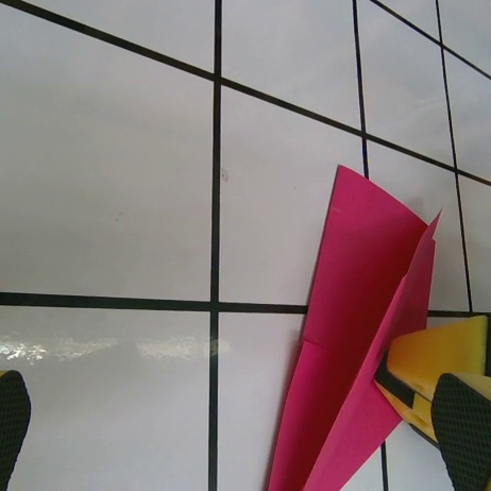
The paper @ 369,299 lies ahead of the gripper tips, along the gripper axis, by 11.3 centimetres.
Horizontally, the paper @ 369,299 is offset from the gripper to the right.
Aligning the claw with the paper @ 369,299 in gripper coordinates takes 7.3 centimetres to the right and 5.3 centimetres down.
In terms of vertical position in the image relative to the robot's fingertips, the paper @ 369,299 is further up.
